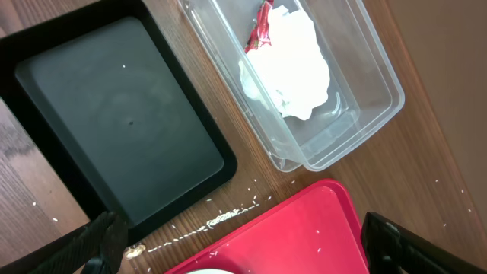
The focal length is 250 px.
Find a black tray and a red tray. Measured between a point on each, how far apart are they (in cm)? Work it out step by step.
Black tray: pixel (99, 94), depth ~ 32.1 cm
Red tray: pixel (300, 239), depth ~ 40.4 cm
Gap across the image ~ 35.9 cm
Depth gap = 40.4 - 32.1 = 8.3 cm
Straight-line distance = sqrt(gap across the image**2 + depth gap**2) = sqrt(35.9**2 + 8.3**2) = 36.8 cm
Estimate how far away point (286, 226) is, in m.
0.397
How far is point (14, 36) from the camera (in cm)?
26.5
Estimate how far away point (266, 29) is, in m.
0.363
